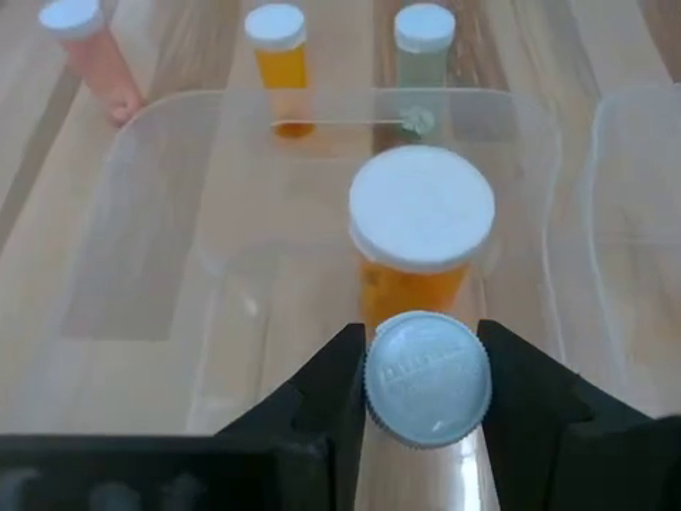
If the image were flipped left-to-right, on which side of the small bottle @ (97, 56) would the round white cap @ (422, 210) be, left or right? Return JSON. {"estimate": "left"}
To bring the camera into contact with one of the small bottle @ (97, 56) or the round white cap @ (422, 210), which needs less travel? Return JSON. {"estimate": "the round white cap"}
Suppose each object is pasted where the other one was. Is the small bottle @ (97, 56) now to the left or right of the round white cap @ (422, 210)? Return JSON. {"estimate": "right"}
